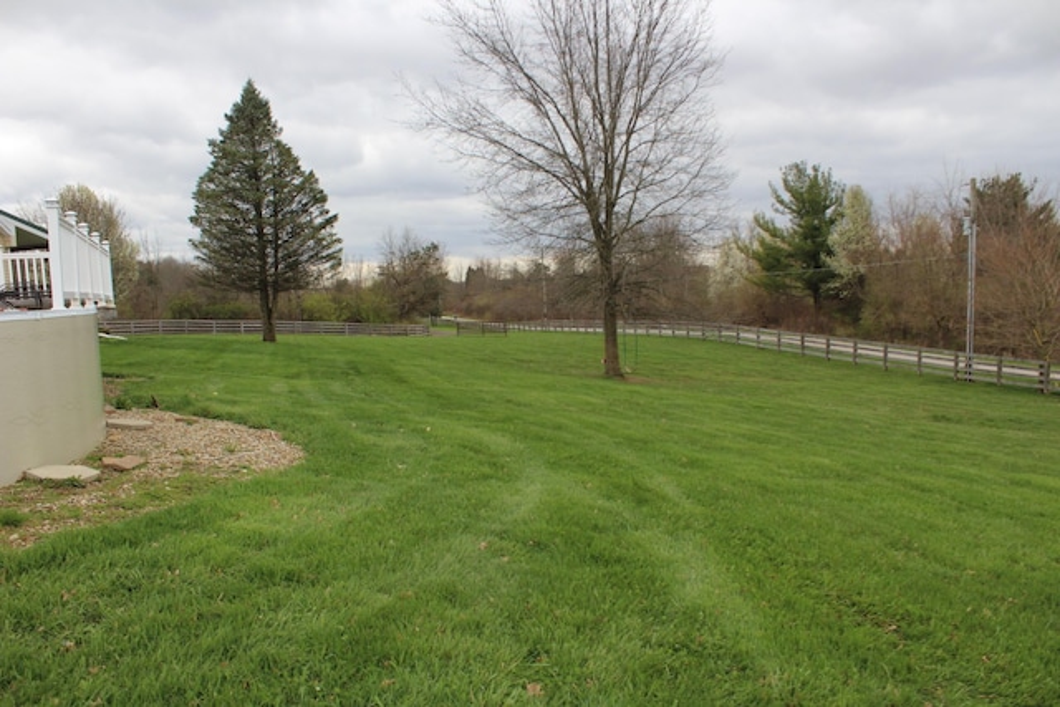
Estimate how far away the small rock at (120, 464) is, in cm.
520.7
